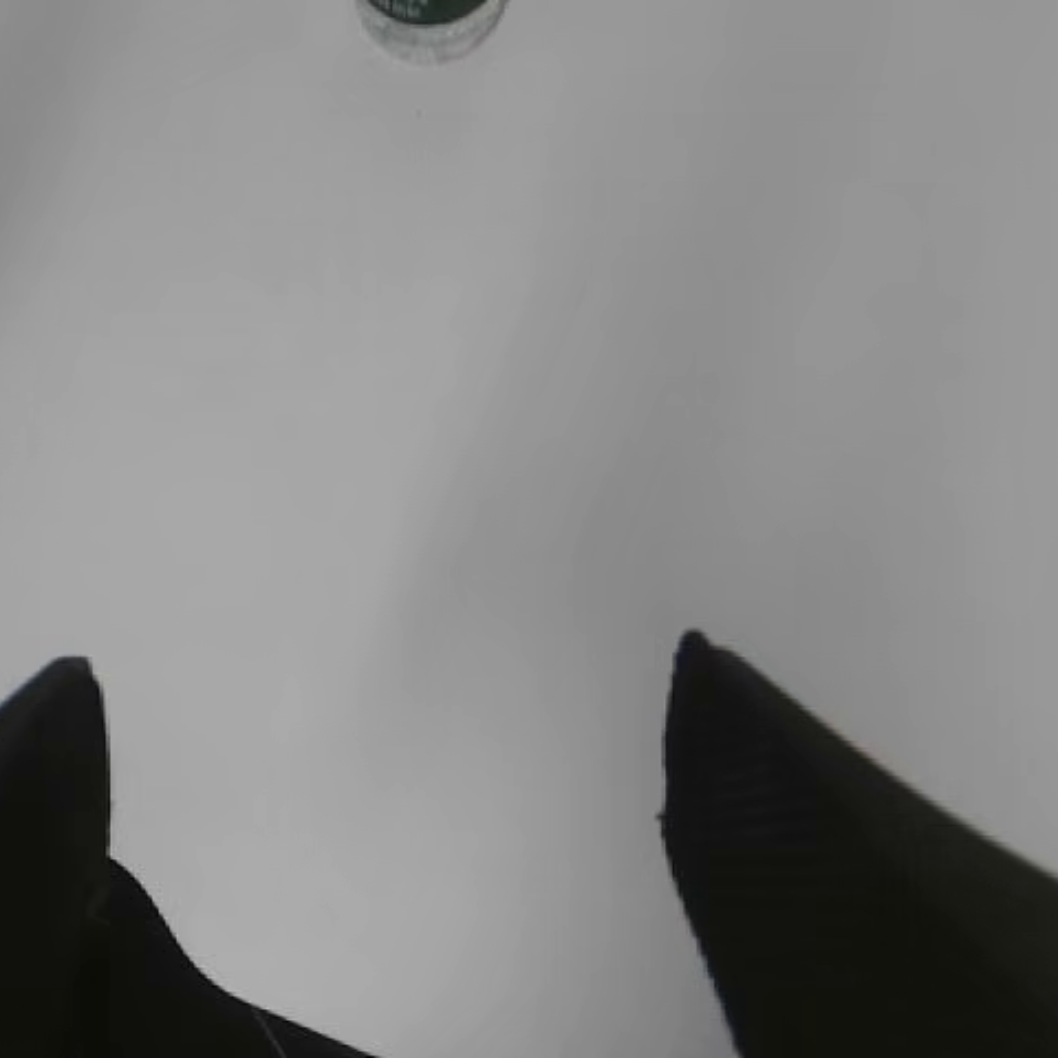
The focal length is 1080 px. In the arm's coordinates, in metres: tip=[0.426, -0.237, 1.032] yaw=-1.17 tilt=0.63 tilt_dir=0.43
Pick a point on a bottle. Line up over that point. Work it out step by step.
Bottle: at (415, 34)
Spot straight below the gripper: (390, 714)
Error right in the picture: about 0.014 m
Error up in the picture: about 0.273 m
Picture right, in the arm's axes = (cos(yaw), sin(yaw)) = (cos(-1.17), sin(-1.17)) = (0.390, -0.921)
Picture up, in the arm's axes = (-sin(yaw), cos(yaw)) = (0.921, 0.390)
Move = error right * picture right + error up * picture up = 0.014 * (0.390, -0.921) + 0.273 * (0.921, 0.390) = (0.257, 0.094) m
Target = tip + move = (0.426, -0.237) + (0.257, 0.094) = (0.683, -0.143) m
Length of the move = sqrt(0.257^2 + 0.094^2) = 0.274 m
Lined up before moving (within 0.02 m)? 0.274 >= 0.02, so no
